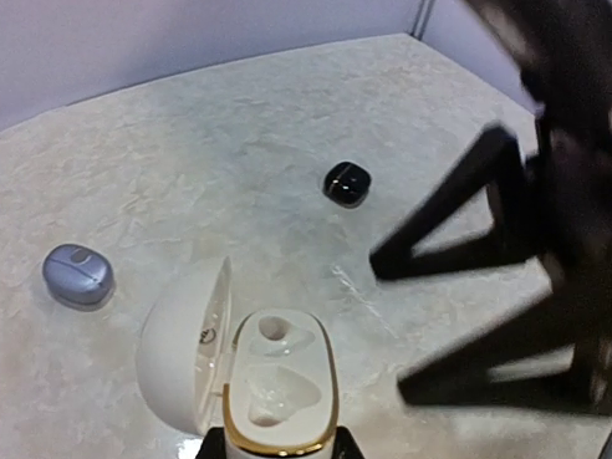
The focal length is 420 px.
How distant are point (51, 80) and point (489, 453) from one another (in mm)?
637

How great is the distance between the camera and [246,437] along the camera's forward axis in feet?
0.220

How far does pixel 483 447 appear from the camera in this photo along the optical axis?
0.297m

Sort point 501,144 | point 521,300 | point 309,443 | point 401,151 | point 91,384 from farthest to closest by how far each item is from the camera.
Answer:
point 401,151
point 521,300
point 91,384
point 501,144
point 309,443

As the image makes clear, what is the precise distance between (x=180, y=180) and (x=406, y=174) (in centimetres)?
26.8

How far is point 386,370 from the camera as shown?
0.332 meters

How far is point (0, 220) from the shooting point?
1.141 ft

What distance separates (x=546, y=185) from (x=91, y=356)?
1.037ft

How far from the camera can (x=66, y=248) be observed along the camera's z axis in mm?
318

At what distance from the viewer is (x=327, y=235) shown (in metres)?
0.420

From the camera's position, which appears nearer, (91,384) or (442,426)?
(91,384)

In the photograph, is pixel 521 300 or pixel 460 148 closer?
pixel 521 300

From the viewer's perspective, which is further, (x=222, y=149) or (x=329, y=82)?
(x=329, y=82)

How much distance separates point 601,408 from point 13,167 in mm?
532

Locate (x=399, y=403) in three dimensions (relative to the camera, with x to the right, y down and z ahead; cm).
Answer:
(7.6, 13.8, 31.4)

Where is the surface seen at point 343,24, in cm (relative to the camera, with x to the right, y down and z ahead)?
(7.9, -39.9, 76.1)

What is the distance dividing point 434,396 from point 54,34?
55.0 cm

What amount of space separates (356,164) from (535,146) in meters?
0.397

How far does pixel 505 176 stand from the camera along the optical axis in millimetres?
159

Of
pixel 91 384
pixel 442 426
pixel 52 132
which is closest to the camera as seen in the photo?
pixel 91 384

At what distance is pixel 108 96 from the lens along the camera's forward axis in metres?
0.514

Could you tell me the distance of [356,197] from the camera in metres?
0.447

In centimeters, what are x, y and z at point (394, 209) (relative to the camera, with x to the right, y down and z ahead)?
(9.9, -2.2, 46.4)
